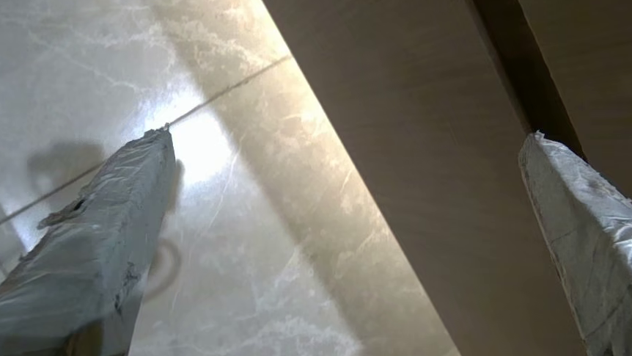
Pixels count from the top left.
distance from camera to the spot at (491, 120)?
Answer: 27.5 cm
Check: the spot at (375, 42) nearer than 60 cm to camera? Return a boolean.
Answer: true
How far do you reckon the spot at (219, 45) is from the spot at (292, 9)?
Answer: 25.9 cm
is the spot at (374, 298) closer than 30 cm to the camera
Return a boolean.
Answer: false
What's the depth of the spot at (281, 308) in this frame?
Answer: 70.0 cm
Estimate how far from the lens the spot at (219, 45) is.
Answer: 64.9 cm
